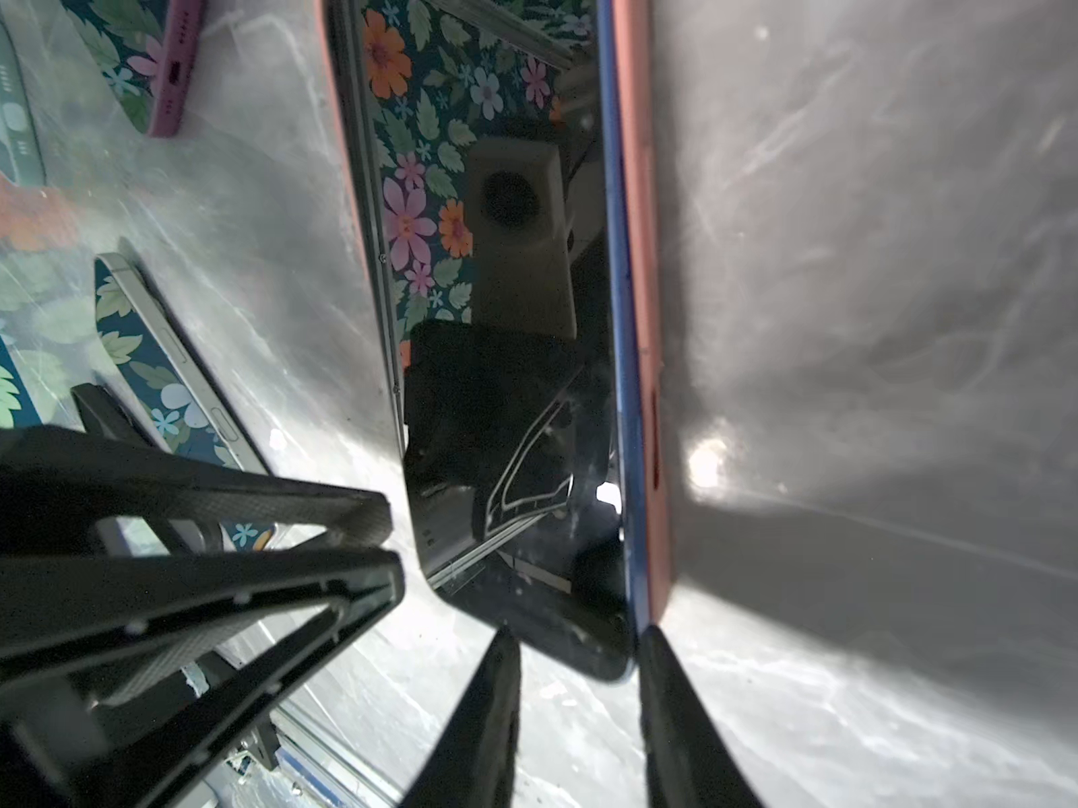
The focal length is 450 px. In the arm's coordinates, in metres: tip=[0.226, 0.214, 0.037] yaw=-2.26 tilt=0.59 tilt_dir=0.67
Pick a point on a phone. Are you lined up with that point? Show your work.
Phone: at (137, 35)
Where the gripper would land: (626, 567)
Offset right in the picture ~ -0.169 m
Offset up in the picture ~ 0.130 m
Picture right, in the arm's axes = (cos(yaw), sin(yaw)) = (cos(-2.26), sin(-2.26)) = (-0.636, -0.772)
Picture up, in the arm's axes = (-sin(yaw), cos(yaw)) = (0.772, -0.636)
Move = offset right * picture right + offset up * picture up = -0.169 * (-0.636, -0.772) + 0.130 * (0.772, -0.636) = (0.208, 0.048) m
Target = tip + move = (0.226, 0.214) + (0.208, 0.048) = (0.434, 0.262) m
Distance to move = sqrt(0.208**2 + 0.048**2) = 0.213 m
Lined up (within 0.02 m)? 0.213 >= 0.02, so no
